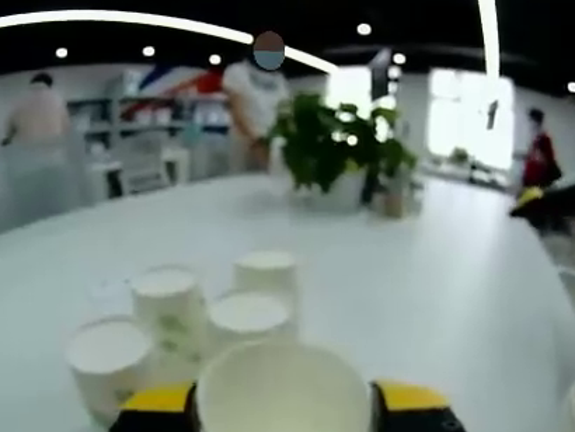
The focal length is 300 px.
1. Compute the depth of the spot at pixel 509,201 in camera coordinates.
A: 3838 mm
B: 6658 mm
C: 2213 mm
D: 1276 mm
D
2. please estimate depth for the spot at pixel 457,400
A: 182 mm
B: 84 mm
A
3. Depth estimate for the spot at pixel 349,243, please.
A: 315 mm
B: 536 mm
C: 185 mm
B
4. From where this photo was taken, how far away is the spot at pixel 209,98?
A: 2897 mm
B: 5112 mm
B
